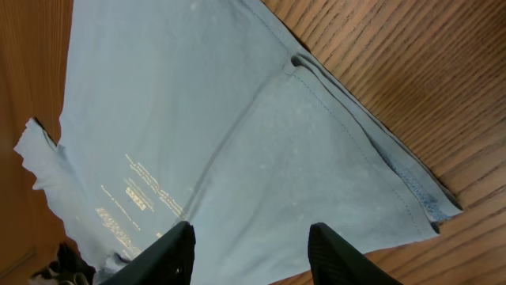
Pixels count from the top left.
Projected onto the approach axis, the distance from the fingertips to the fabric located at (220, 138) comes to 152 millimeters.
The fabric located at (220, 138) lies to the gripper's left.
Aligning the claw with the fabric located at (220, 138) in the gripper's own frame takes 30 millimeters to the left and 27 millimeters down.
